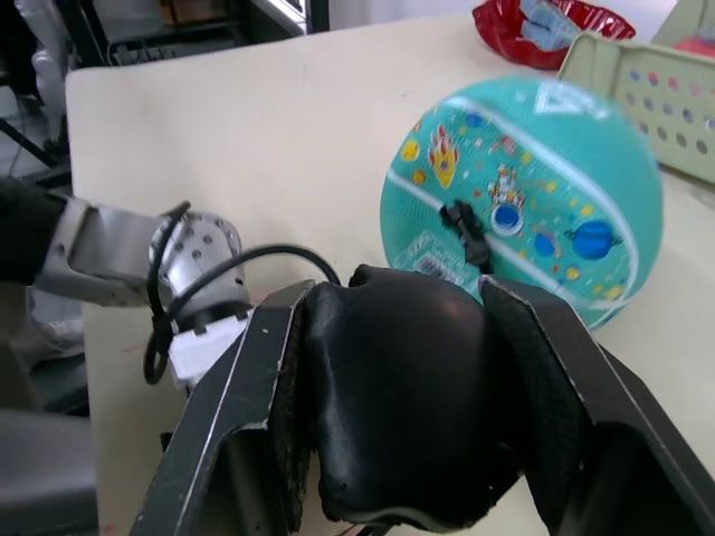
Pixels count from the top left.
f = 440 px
hey which is further back, point (461,333) or point (656,40)
Options: point (656,40) | point (461,333)
Answer: point (656,40)
Along the viewing direction, how far away is point (592,56)?
Options: 42.6 centimetres | 28.9 centimetres
Answer: 42.6 centimetres
For point (118,232) and point (342,390), whose distance to the camera is larger?
Options: point (118,232) | point (342,390)
Answer: point (118,232)
